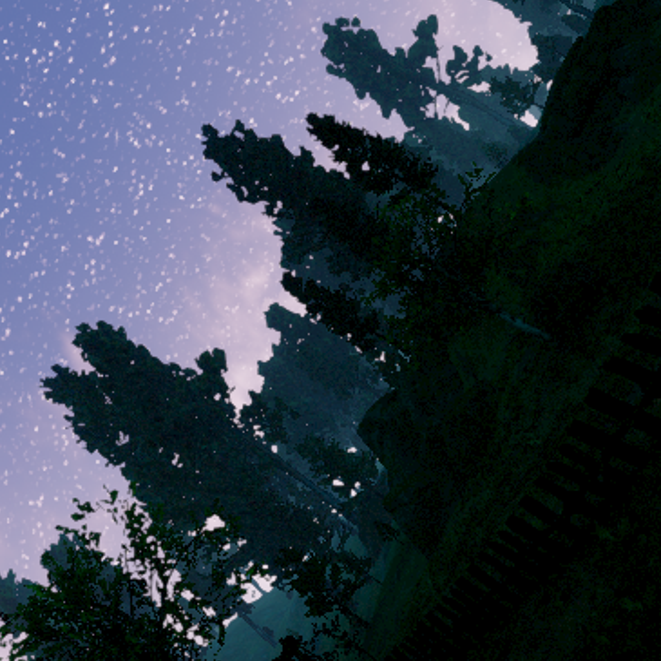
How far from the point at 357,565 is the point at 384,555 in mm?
8088

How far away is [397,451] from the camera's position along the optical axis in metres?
52.3

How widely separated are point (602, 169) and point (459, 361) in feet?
57.6

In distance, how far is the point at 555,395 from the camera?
77.5 feet

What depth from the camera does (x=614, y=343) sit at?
1967 centimetres

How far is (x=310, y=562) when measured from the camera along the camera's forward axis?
54.8m

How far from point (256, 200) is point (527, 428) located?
6116cm

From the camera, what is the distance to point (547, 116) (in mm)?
40595

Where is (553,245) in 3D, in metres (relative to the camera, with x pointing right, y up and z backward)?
(14.23, 5.14, -37.18)

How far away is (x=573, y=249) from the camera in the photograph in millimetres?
34945

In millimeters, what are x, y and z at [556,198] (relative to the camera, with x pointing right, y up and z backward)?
(14764, 8258, -38359)

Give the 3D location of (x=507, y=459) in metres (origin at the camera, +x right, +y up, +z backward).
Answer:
(8.37, -6.10, -26.17)

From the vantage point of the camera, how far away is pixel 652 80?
1336 inches

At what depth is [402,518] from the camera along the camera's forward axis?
4048cm

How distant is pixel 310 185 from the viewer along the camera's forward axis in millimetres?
75811
